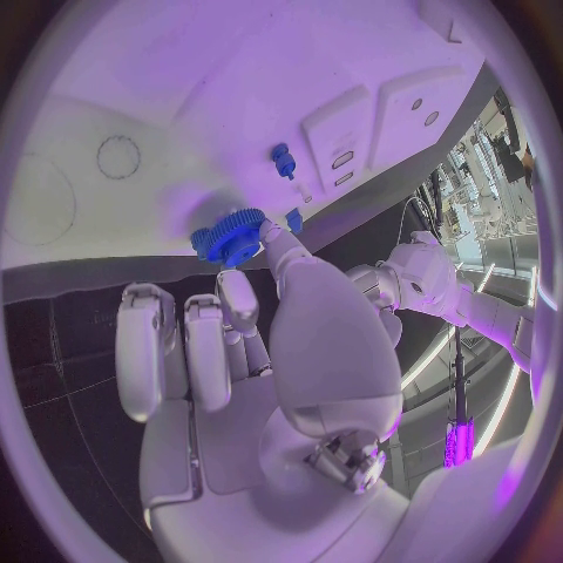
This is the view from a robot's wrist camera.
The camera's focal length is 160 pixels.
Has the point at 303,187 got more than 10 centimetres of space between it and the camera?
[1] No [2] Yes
2
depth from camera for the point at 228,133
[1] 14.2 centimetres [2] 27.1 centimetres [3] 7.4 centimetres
3
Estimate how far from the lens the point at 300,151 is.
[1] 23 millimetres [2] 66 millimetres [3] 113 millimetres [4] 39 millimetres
3
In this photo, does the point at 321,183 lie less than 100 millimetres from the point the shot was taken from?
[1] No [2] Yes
1
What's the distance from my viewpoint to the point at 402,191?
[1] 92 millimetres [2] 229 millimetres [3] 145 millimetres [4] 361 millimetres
4
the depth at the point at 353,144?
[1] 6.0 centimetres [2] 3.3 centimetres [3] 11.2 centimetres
3
